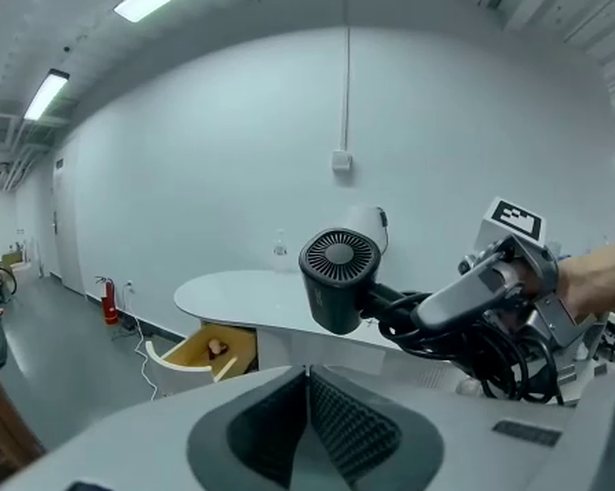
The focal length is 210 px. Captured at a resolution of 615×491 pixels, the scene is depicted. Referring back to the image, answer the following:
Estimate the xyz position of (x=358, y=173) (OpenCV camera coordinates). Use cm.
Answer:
(24.3, -34.6, 96.6)

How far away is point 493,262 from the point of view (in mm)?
141

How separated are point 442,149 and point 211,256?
4.538 ft

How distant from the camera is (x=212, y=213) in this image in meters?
1.166

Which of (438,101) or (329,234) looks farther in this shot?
(438,101)

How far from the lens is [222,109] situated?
1.088 m

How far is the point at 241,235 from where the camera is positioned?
1.137 metres

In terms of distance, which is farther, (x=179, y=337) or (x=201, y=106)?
(x=179, y=337)

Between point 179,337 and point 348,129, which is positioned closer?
point 348,129

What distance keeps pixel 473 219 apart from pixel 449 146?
37.1 cm

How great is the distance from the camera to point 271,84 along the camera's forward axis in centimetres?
100.6

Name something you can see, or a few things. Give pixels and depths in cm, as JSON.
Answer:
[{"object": "dryer", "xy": [340, 277], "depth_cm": 16.4}]

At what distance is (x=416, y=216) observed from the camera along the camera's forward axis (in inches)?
36.37

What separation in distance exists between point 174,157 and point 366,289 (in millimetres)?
1529

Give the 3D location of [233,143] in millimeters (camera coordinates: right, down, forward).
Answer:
(-416, -584, 1092)

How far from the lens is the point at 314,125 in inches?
38.69

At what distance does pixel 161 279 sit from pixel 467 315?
5.642 ft

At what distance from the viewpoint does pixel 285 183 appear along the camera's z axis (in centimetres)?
104.9
